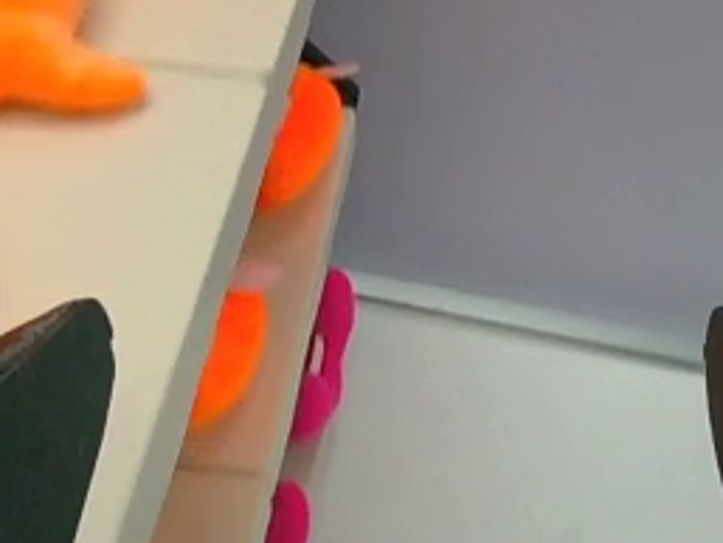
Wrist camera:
### Which lies at a shorter distance from the camera: pixel column 552, row 443 or pixel column 91, row 71? Use a full sentence.
Of pixel column 552, row 443 and pixel column 91, row 71, the lower depth value goes to pixel column 91, row 71.

### Which lies at a shorter distance from the camera: pixel column 164, row 316 or pixel column 507, row 465? Use a full sentence.
Of pixel column 164, row 316 and pixel column 507, row 465, the lower depth value goes to pixel column 164, row 316.

### Which lies at a shorter distance from the camera: pixel column 665, row 426 or pixel column 88, row 150? Use a full sentence.
Of pixel column 665, row 426 and pixel column 88, row 150, the lower depth value goes to pixel column 88, row 150.

